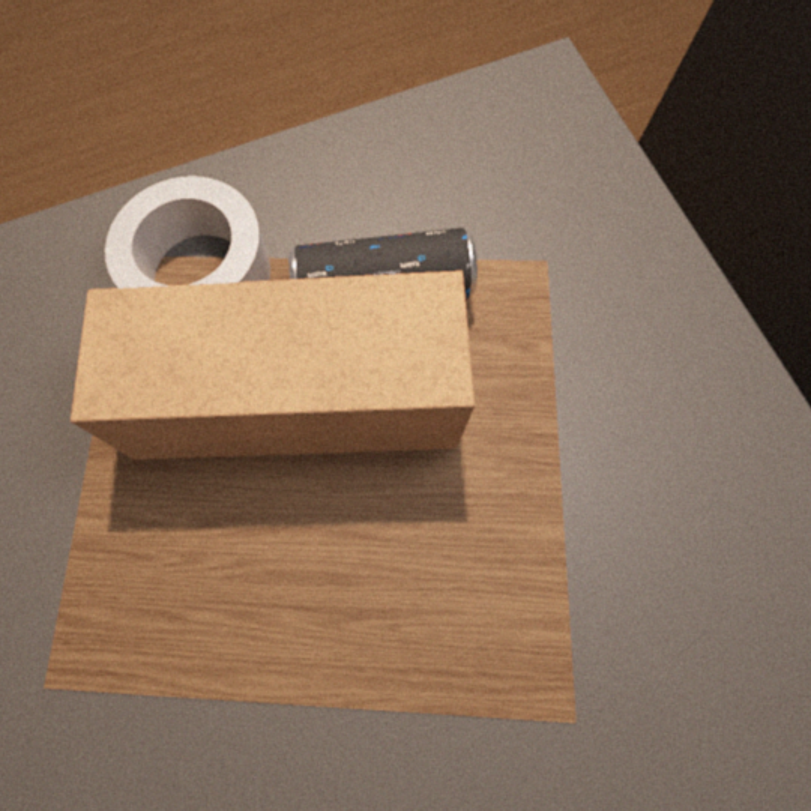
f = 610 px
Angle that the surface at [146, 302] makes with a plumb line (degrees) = 90°
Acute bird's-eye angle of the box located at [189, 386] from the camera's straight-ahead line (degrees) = 83°
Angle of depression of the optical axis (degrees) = 71°
